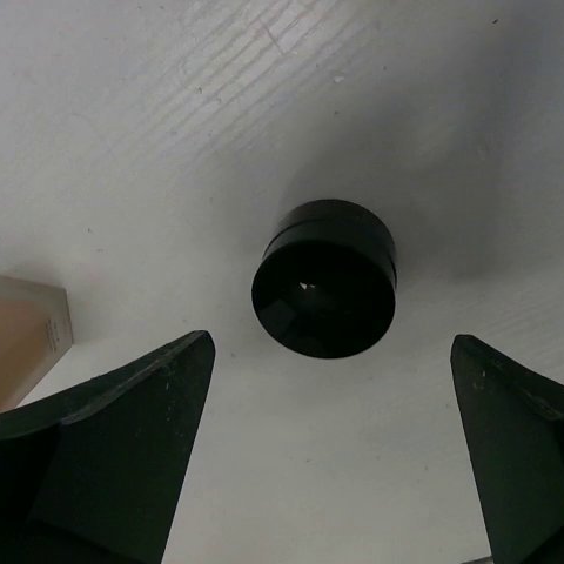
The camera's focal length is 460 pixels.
Operator: The tan bottle, left of the hand or right of it?
Robot: Left for the tan bottle.
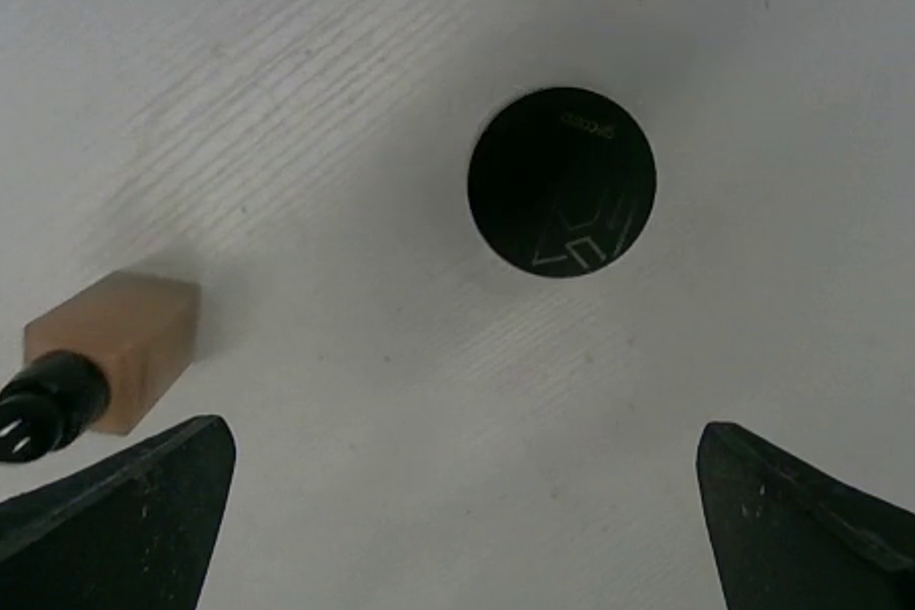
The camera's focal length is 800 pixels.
Operator: The black cap at (57, 397), left of the hand or right of it?
Robot: Left for the black cap at (57, 397).
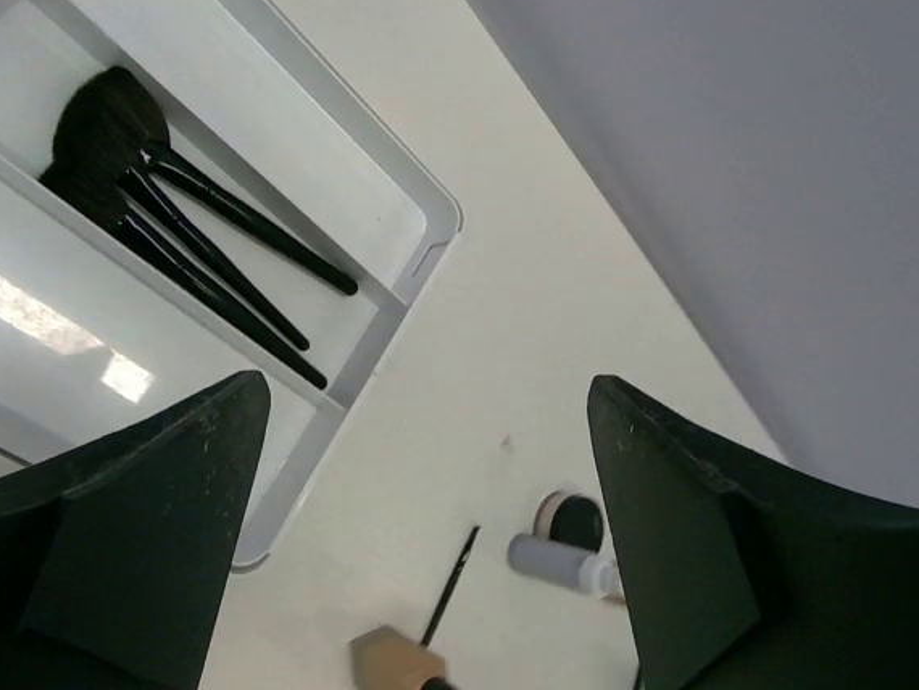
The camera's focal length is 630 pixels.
Operator: The small bottle at (571, 568), left of the hand or right of it?
Robot: Right for the small bottle at (571, 568).
